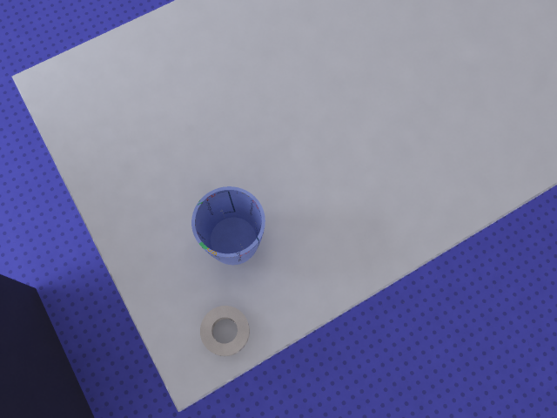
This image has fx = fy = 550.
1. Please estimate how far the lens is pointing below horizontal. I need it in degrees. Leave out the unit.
72
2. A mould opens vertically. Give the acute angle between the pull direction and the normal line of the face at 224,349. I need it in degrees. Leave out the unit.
0
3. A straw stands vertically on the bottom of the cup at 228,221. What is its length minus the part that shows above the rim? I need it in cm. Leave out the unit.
8.5
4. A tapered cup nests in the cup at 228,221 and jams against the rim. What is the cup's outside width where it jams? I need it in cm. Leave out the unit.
7.9
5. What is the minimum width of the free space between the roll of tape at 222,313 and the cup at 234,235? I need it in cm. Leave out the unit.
5.3
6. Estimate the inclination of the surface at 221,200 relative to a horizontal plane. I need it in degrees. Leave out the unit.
84
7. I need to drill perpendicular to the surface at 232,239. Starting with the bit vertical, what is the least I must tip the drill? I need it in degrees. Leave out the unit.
0
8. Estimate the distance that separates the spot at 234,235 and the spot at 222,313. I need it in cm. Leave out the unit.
10.6
